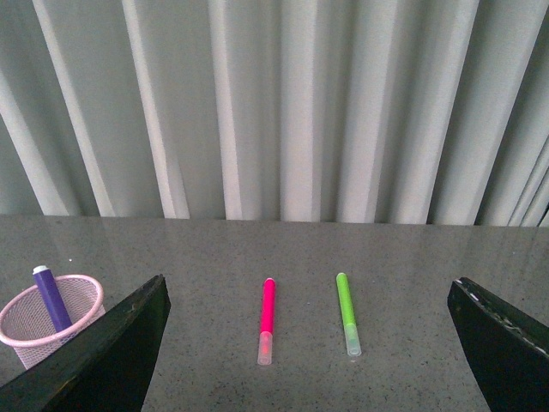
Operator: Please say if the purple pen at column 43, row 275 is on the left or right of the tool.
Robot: left
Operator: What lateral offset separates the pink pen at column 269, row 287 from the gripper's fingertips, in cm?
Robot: left by 1.6
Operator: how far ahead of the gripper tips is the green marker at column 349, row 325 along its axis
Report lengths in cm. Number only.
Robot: 21.0
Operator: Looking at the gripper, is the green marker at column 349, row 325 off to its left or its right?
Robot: right
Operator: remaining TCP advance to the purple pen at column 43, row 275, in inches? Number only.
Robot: 7.1
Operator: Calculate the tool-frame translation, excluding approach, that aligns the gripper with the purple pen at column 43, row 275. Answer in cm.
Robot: left by 23.6, down by 15.2
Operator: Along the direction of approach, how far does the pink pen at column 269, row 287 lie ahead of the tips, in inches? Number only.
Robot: 10.9
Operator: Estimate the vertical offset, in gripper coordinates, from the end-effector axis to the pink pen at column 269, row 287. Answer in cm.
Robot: down by 25.5
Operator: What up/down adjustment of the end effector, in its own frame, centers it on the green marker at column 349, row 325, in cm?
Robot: down by 25.6
